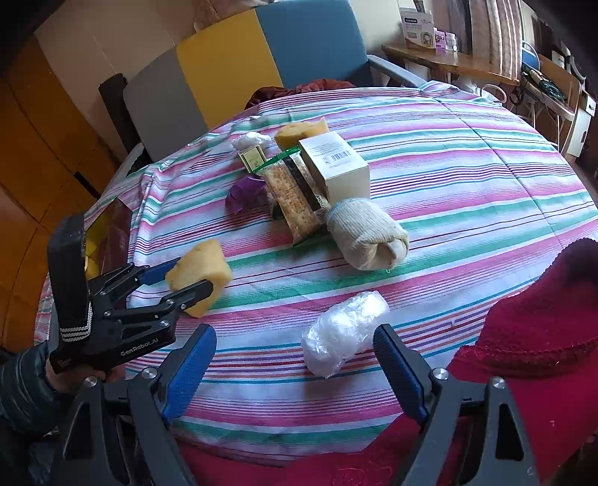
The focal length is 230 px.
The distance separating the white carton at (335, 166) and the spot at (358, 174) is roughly 1.0in.
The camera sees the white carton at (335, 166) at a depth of 8.6in.
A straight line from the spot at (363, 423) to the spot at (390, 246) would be 5.5in long.
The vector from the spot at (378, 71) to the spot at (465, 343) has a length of 43.6in.
